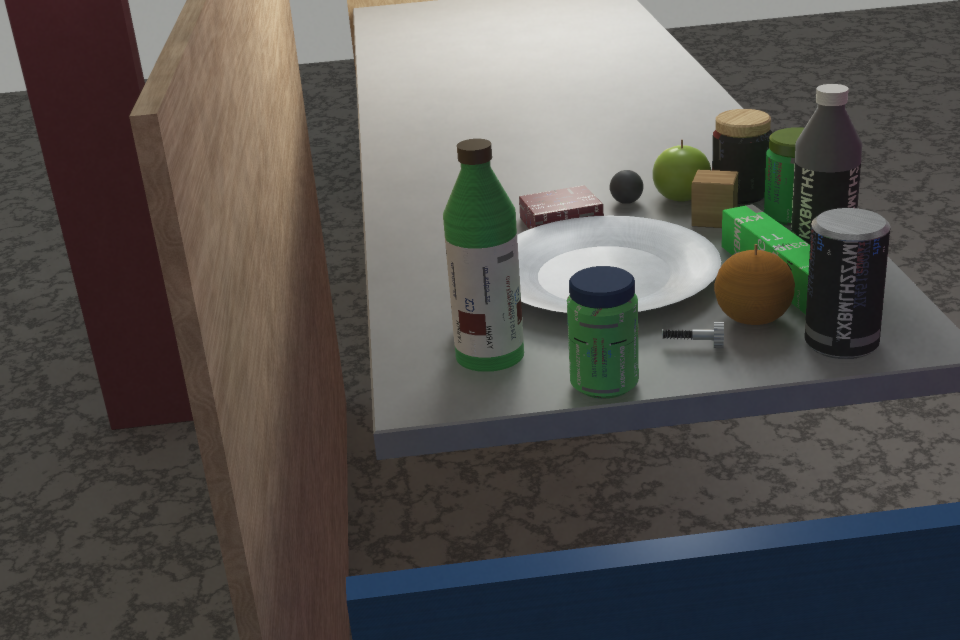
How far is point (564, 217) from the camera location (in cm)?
137.0

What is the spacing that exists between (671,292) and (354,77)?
4.303 metres

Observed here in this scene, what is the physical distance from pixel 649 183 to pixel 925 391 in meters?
0.513

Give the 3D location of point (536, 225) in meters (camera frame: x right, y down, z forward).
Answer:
(0.063, -0.106, 1.365)

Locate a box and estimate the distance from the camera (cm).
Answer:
(559, 206), 137.7 cm

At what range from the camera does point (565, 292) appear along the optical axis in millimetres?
1239

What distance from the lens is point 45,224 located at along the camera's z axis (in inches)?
158.75

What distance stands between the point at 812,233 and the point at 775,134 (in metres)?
0.309

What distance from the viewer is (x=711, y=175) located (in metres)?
1.361

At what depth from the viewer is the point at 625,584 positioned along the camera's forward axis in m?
0.672

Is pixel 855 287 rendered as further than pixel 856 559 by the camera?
Yes

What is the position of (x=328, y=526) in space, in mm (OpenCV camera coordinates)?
(-247, 336, 1981)

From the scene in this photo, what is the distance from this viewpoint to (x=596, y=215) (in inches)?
54.31

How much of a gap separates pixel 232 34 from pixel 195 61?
1.060 ft

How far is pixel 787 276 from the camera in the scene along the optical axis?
3.701ft

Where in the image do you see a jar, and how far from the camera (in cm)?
(603, 331), 102.2 cm

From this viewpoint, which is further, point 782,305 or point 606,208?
point 606,208

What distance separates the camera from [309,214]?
7.673 ft
